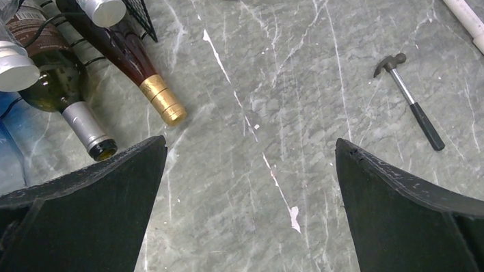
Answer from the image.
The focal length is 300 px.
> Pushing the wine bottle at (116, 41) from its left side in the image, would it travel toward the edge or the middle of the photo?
The middle.
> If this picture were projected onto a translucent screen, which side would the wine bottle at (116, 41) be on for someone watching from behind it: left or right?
Right.
